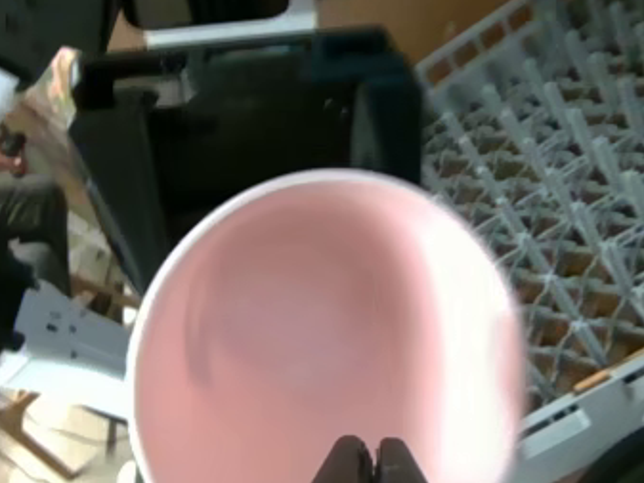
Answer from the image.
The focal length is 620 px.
Query: How far is point (453, 401) from me, looking through this camera? In cm, please.
Result: 12.9 centimeters
Query: For the log: distance between point (608, 413) and point (532, 119)? In cm, please.
Result: 39.1 centimeters
Query: Distance from point (549, 436) to point (236, 277)? In cm, please.
Result: 40.8 centimeters
